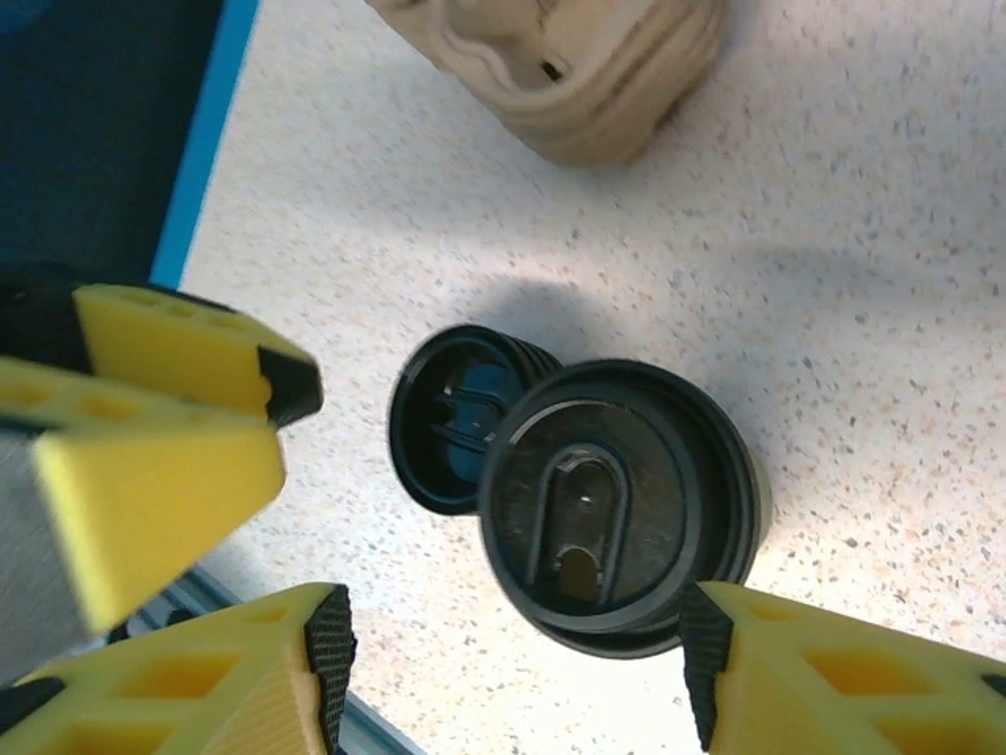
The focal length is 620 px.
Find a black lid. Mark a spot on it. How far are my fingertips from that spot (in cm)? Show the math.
Where the fingertips would meet: pixel (514, 612), depth ≈ 9.3 cm
Black lid: pixel (469, 373), depth ≈ 30.9 cm
Forward = object depth − fingertip depth = 30.9 − 9.3 = 21.6 cm
Right of the fingertips ≈ -1.9 cm
Down from the fingertips ≈ -4.0 cm
Straight-line distance = √(forward² + right² + down²) = √(21.6² + (-1.9)² + (-4.0)²) = 22.0 cm
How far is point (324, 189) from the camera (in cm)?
45.9
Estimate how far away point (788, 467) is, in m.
0.259
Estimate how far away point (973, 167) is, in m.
0.237
